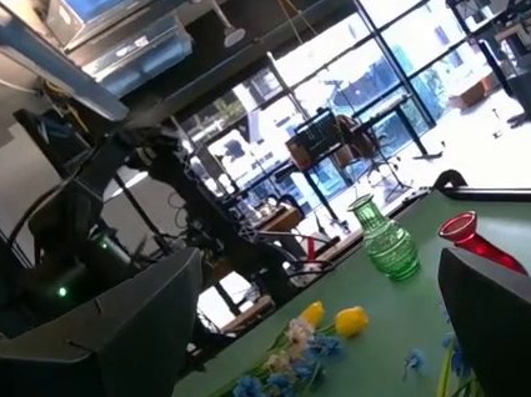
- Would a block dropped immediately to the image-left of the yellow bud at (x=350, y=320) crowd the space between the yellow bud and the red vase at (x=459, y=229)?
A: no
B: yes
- A
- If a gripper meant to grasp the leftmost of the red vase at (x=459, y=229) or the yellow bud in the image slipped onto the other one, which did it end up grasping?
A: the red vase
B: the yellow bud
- A
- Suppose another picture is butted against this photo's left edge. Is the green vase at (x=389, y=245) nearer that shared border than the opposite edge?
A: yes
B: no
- B
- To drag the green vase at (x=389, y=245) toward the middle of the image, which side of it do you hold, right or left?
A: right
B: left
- B
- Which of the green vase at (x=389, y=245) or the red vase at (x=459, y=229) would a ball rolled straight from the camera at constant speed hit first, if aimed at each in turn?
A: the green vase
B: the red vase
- B
